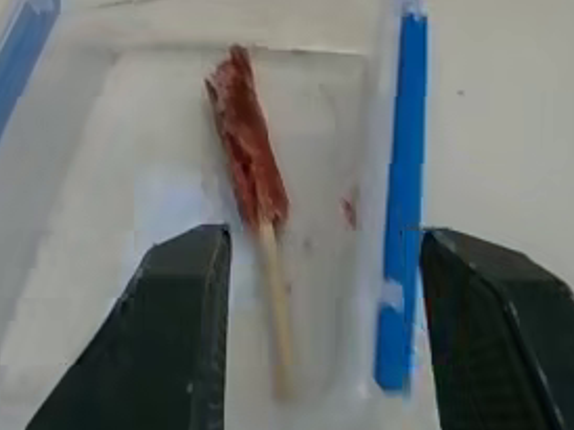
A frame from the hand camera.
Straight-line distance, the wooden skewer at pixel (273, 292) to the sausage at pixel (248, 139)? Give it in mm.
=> around 61 mm
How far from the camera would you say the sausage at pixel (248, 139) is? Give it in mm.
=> around 284 mm
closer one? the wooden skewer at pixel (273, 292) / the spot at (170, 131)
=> the wooden skewer at pixel (273, 292)
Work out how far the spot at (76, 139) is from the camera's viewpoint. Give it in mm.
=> around 300 mm
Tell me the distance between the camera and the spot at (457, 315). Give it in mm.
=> around 86 mm
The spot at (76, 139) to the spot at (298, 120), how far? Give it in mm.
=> around 82 mm
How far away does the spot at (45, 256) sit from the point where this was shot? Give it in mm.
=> around 266 mm
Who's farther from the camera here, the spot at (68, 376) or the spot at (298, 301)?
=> the spot at (298, 301)
